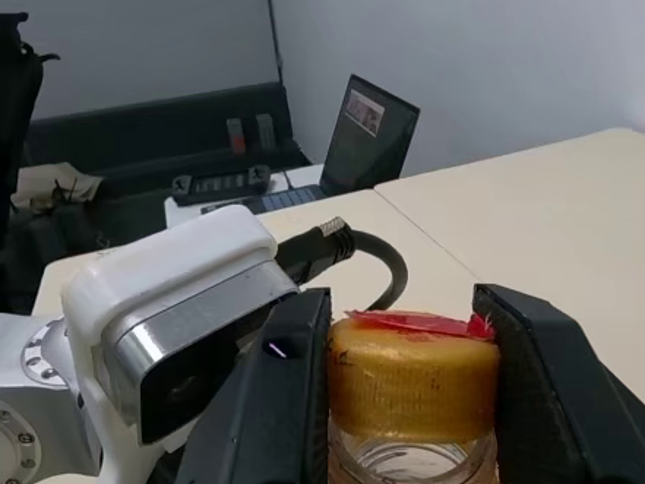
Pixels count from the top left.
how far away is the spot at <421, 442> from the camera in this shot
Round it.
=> 8 centimeters, roughly.
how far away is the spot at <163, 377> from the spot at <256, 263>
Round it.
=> About 3 centimeters apart.
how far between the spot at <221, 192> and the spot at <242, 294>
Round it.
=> Looks like 92 centimeters.
